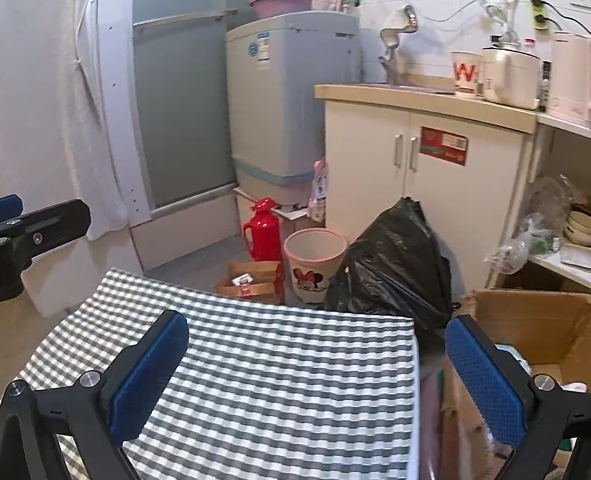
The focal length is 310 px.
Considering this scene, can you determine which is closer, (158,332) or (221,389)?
(158,332)

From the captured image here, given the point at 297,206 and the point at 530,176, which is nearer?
the point at 530,176

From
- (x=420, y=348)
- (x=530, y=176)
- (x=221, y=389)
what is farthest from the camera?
(x=420, y=348)

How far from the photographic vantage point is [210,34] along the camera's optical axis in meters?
1.20

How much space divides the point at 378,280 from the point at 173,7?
142.6 centimetres

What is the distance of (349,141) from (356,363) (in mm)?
812

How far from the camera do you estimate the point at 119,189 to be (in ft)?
4.03

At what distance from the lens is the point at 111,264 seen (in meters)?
1.30

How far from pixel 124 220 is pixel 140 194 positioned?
0.485ft

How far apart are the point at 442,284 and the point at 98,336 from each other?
81.0 cm

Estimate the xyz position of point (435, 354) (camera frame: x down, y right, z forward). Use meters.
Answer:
(0.397, 0.470, 0.936)

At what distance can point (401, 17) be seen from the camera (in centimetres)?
90.5

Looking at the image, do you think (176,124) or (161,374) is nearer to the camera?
(161,374)

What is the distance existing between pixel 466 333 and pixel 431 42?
130.6 cm

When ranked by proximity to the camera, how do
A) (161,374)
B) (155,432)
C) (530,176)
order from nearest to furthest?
(161,374)
(155,432)
(530,176)

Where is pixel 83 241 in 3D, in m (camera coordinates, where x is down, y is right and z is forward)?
(0.017, -0.960, 1.170)

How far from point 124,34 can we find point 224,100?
1.998 feet

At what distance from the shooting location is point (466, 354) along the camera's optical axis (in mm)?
91

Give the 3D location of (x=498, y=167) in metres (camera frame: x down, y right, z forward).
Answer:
(-0.178, 0.503, 0.640)

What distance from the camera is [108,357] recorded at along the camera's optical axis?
393 mm

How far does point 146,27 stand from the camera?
39.67 inches

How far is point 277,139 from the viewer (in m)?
1.15

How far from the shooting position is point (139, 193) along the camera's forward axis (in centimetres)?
131.0
